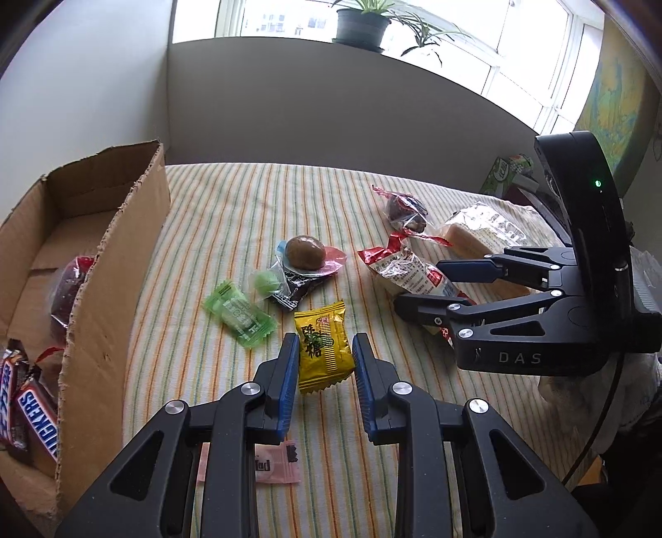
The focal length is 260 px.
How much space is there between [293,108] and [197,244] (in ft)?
1.844

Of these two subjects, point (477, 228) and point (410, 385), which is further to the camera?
point (477, 228)

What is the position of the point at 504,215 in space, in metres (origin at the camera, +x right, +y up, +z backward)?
(0.287, 0.096, -0.329)

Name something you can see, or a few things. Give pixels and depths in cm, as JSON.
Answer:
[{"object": "green candy", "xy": [240, 317], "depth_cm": 14.1}, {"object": "pink packet", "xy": [277, 462], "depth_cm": 9.3}, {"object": "yellow candy packet", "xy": [325, 356], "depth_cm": 11.2}, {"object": "striped tablecloth", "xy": [232, 199], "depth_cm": 21.7}, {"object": "packed brown egg", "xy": [306, 253], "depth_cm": 16.5}, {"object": "open cardboard box", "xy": [116, 265], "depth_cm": 9.6}]

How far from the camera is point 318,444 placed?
10.4 centimetres

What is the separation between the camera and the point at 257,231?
0.195 m

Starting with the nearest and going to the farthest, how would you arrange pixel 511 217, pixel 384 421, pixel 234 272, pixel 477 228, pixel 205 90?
pixel 384 421
pixel 234 272
pixel 477 228
pixel 511 217
pixel 205 90

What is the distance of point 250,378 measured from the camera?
121 mm

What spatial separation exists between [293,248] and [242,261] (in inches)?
1.55

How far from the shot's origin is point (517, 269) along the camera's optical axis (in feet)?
0.484

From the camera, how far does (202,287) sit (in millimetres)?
152

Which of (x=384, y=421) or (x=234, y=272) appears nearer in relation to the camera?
(x=384, y=421)

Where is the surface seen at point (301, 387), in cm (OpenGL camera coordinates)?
(-1.2, -5.2, -10.9)

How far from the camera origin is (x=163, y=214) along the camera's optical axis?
17.8 centimetres

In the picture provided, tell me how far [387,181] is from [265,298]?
0.733ft

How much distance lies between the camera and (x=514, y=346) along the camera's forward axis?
0.263 feet

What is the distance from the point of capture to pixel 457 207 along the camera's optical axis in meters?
0.296
